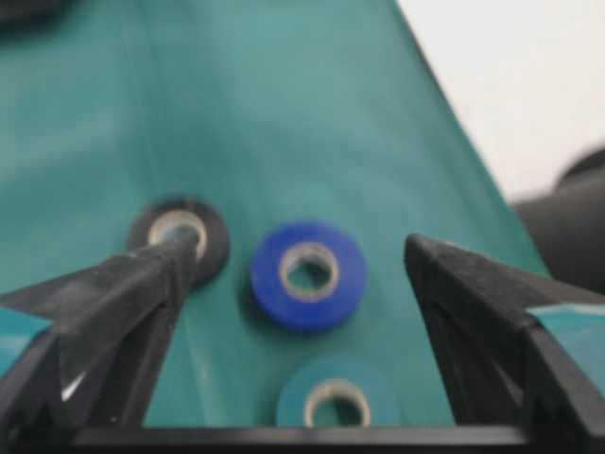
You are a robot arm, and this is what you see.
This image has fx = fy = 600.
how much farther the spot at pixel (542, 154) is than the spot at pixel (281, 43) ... 33 inches
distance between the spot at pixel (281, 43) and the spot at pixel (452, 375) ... 16 inches
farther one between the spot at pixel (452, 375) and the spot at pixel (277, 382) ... the spot at pixel (277, 382)
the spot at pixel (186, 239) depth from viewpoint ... 6 inches
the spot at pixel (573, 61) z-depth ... 57 inches
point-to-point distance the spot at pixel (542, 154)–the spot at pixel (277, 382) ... 45 inches
